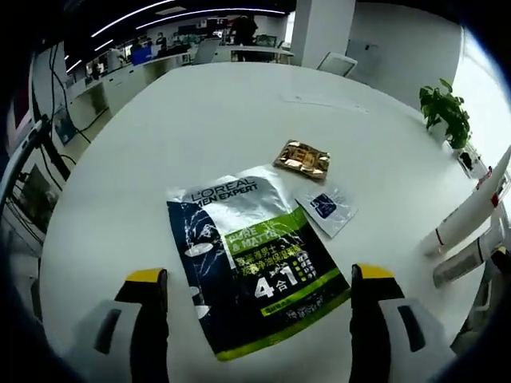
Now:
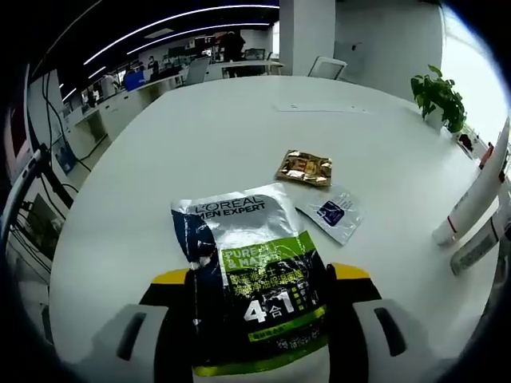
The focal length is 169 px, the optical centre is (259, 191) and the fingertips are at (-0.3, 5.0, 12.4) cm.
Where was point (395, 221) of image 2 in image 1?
[385, 222]
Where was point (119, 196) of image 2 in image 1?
[117, 173]
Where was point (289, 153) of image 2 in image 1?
[289, 143]
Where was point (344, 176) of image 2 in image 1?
[341, 173]
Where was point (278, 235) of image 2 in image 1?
[273, 214]
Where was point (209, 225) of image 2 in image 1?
[208, 211]
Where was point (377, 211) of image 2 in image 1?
[368, 210]
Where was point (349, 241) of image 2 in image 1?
[338, 235]
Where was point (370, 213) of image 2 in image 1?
[361, 212]
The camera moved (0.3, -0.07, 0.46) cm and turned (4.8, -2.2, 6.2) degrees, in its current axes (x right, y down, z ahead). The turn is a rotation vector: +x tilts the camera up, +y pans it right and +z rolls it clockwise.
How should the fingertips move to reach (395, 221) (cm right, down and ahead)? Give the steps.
Match in image 1: (385, 222)
Lens distortion: too large to triangulate
Estimated depth ~ 14.2 cm
Right of the camera ~ 15.2 cm
Down from the camera ~ 3.4 cm
Offset = (right, down, depth) - fingertips = (15.2, 3.4, 14.2) - (-0.3, 5.0, 12.4) = (15.5, -1.6, 1.8) cm
Would closing now pinch that exact spot? no
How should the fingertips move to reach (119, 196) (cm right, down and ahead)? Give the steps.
Match in image 1: (117, 173)
Lens distortion: too large to triangulate
Estimated depth ~ 17.9 cm
Right of the camera ~ -20.0 cm
Down from the camera ~ 0.8 cm
Offset = (right, down, depth) - fingertips = (-20.0, 0.8, 17.9) - (-0.3, 5.0, 12.4) = (-19.7, -4.2, 5.5) cm
Would closing now pinch that exact spot? no
